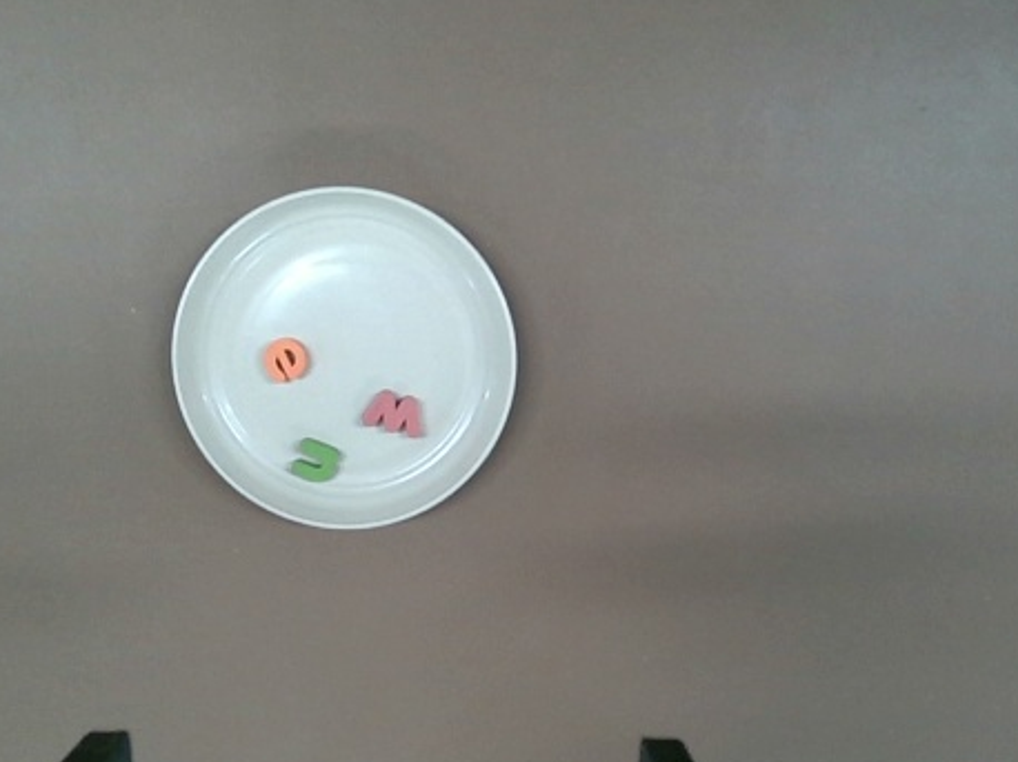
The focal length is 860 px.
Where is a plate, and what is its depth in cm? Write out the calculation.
Location: (358, 274)
Endpoints: (172, 357), (514, 357)
Span in the image = 514 − 172 = 342 px
True span ≈ 19.8 cm
Distance = focal length × true span / span in the image = 860 × 19.8 / 342 = 49.8 cm
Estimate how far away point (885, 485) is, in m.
0.549
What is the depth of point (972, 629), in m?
0.573
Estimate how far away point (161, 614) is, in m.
0.555
